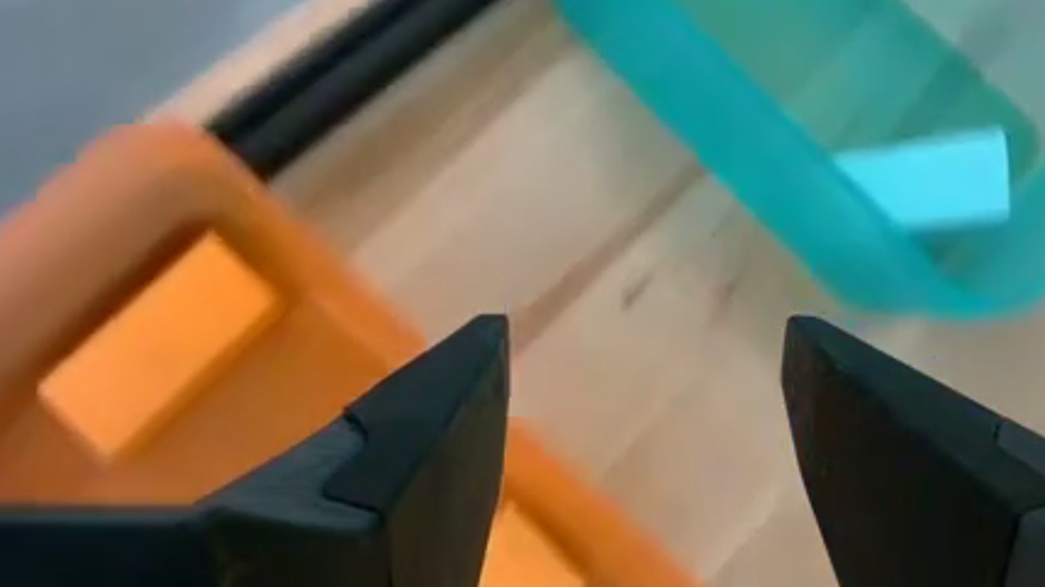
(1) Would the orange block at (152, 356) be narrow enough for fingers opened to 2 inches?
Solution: Yep.
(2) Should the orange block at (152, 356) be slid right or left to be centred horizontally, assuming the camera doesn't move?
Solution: Right.
